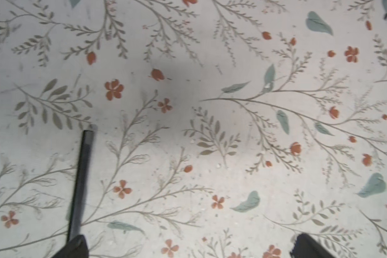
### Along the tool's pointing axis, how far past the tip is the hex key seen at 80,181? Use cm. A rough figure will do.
I'd say 7 cm.

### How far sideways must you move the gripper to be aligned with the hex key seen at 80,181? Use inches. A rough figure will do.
About 3 in to the left, I think.

